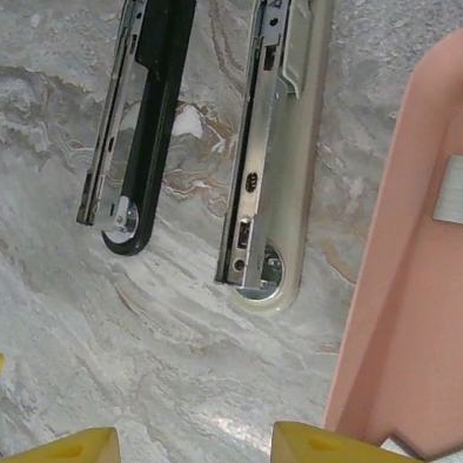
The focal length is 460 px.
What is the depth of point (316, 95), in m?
0.21
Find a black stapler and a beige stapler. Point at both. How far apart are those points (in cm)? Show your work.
Black stapler: pixel (154, 108), depth ≈ 26.2 cm
Beige stapler: pixel (282, 143), depth ≈ 20.8 cm
Offset in the image plane ≈ 7.2 cm
Depth offset = 26.2 - 20.8 = 5.4 cm
Distance = sqrt(offset in the image plane^2 + depth offset^2) = sqrt(7.2^2 + 5.4^2) = 9.0 cm
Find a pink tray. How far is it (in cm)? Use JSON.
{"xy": [401, 296], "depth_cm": 19.1}
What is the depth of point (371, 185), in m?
0.20
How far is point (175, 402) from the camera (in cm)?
26.1
